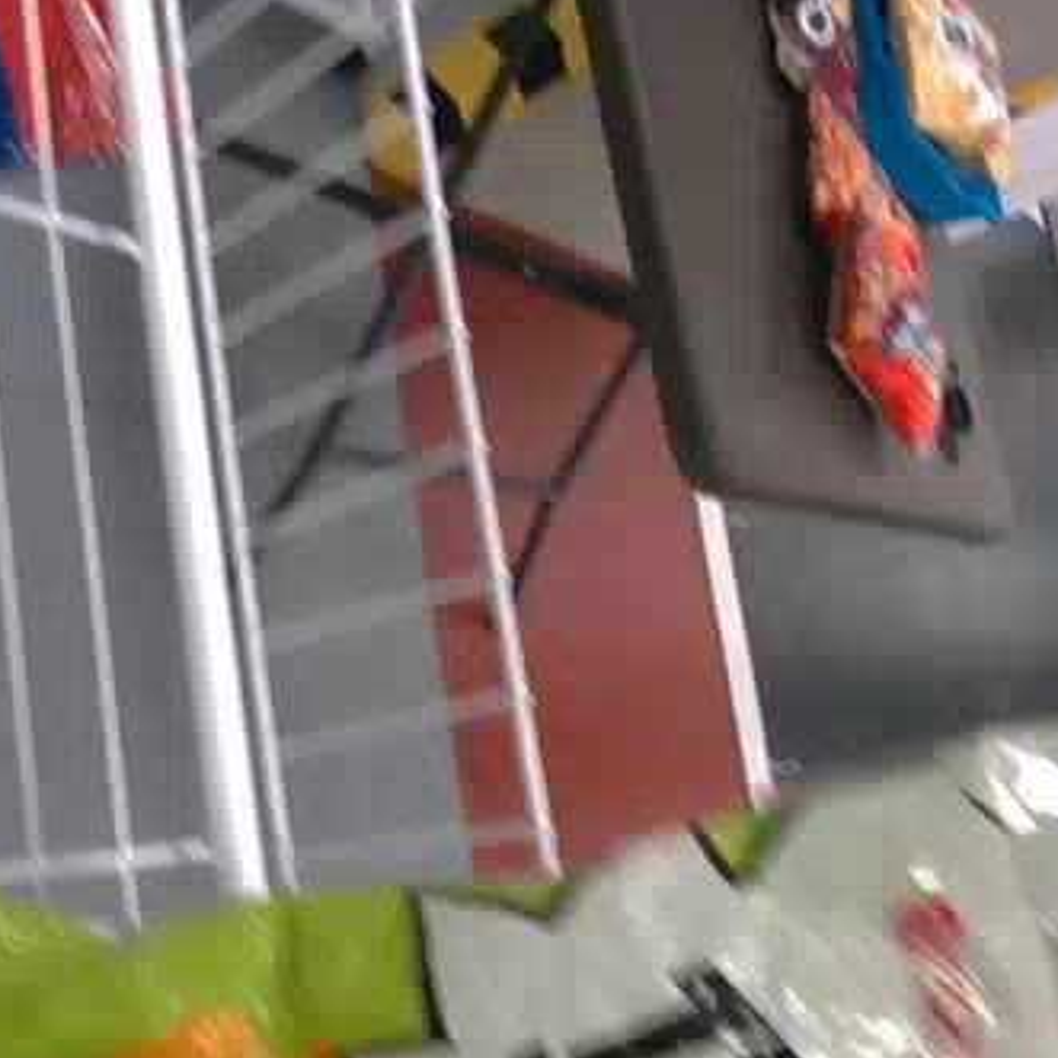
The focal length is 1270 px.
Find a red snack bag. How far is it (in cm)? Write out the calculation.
Pixel: (886, 346)
Edge pixels: (860, 225), (912, 449)
Size in pixels = √((912 − 860)² + (449 − 225)²) = 230 px
Actual size ≈ 21.5 cm
Distance = focal length × actual size ÷ size in pixels = 1270 × 21.5 ÷ 230 = 118.7 cm
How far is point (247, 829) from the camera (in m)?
0.322
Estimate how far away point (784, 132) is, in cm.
118.2
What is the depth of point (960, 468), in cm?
134.6
